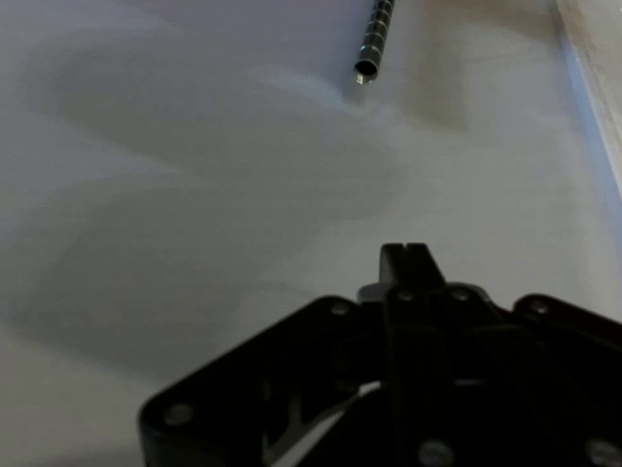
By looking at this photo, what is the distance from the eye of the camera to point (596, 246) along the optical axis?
40.4cm

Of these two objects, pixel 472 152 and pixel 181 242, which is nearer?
pixel 181 242

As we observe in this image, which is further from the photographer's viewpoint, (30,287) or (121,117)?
(121,117)

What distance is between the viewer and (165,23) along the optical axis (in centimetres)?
41.6

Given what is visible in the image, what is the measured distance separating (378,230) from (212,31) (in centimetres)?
24.1

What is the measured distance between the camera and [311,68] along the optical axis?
43.7cm

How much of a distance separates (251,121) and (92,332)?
198 mm

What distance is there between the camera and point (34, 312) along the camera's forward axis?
0.246m

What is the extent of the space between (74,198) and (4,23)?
0.174 m

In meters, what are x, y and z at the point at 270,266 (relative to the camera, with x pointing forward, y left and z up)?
(0.300, 0.025, -0.021)

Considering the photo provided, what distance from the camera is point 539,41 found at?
619mm

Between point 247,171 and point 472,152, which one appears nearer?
point 247,171

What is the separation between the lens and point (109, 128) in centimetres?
32.9

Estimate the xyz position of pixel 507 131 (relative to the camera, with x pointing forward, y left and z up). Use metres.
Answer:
(0.469, -0.195, 0.101)

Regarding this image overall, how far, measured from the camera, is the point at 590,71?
0.591m

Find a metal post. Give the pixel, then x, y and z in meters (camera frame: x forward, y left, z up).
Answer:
[376,37], at (0.452, -0.063, 0.186)

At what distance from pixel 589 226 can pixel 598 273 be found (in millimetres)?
54

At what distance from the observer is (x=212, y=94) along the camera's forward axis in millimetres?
378
